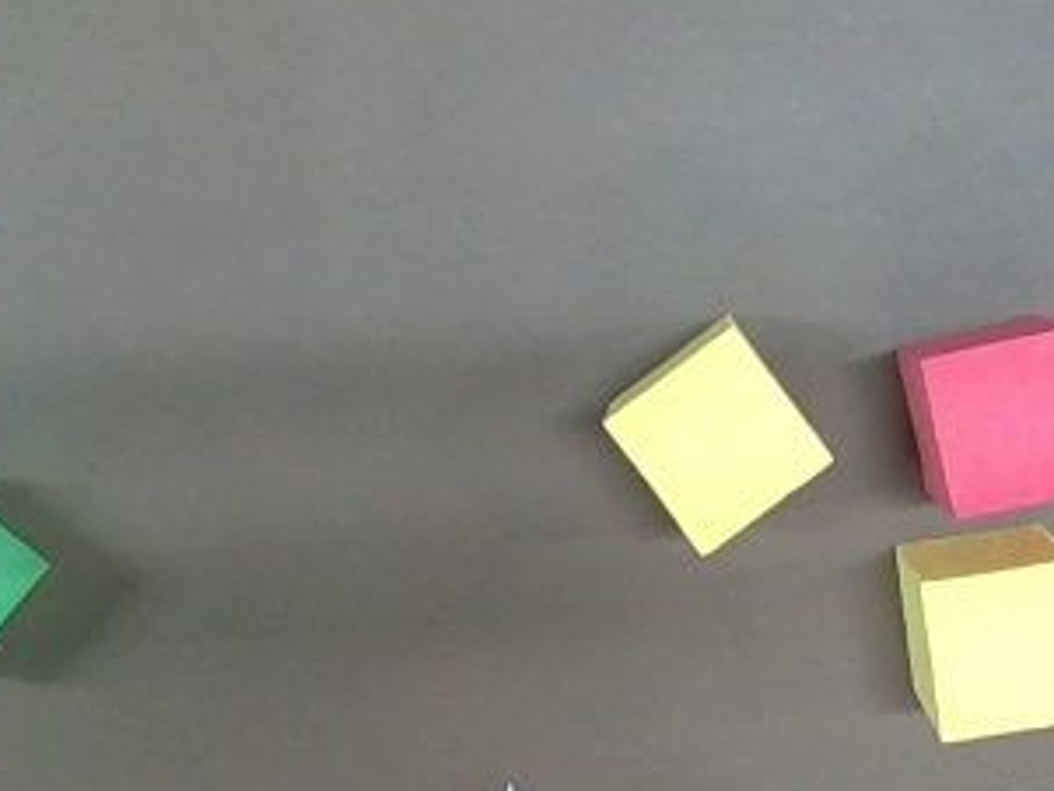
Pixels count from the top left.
**As the image shows it, is the red block at (x=1003, y=400) left or right of the yellow block at (x=705, y=425)?**
Right

**Is the yellow block at (x=705, y=425) narrow enough for a parallel gripper with a 3 cm stroke?**
No

